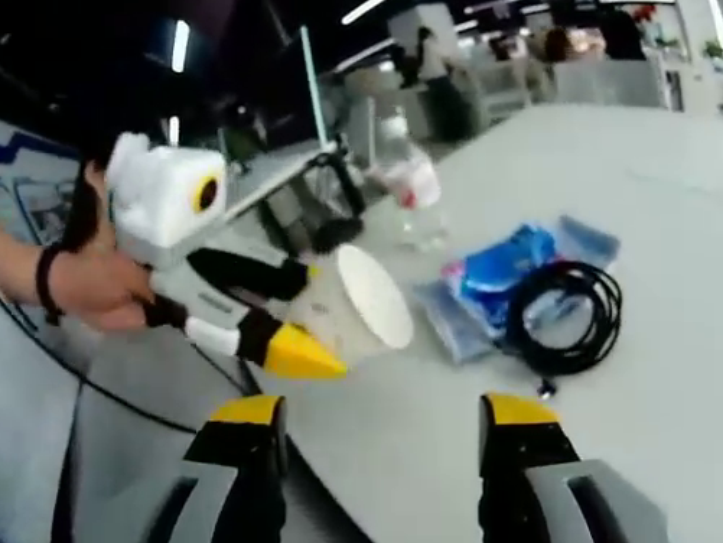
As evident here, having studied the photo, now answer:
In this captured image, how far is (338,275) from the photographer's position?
0.559ft

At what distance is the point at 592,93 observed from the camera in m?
0.70

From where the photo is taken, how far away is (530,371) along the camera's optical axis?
204 millimetres

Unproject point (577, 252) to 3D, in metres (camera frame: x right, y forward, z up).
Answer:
(0.226, 0.262, 0.019)

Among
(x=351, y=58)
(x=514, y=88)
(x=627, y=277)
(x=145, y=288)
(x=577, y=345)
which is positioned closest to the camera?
(x=145, y=288)

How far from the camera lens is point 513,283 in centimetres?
25.6

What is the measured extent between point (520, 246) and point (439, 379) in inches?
6.59

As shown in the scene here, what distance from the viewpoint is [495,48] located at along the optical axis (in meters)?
2.05

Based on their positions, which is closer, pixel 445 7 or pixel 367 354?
pixel 367 354

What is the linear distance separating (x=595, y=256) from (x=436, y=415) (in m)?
0.22

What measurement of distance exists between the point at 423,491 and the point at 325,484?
77 millimetres

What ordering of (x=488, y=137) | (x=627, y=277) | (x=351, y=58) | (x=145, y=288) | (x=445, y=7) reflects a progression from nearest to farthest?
1. (x=145, y=288)
2. (x=627, y=277)
3. (x=488, y=137)
4. (x=445, y=7)
5. (x=351, y=58)

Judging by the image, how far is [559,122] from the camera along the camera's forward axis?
658 mm

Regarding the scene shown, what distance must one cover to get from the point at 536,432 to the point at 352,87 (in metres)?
4.74

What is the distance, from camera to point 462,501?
0.486ft

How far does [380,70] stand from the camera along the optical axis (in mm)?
3566

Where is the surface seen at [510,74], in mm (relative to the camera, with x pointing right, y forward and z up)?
(1263, 1997, 1681)

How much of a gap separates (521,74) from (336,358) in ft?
9.40

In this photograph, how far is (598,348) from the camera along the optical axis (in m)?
0.18

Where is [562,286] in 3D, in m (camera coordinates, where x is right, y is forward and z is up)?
(0.181, 0.235, -0.015)

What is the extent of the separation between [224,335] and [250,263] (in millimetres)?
73

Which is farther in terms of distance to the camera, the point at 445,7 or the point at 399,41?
the point at 399,41

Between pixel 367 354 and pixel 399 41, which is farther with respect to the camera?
pixel 399 41
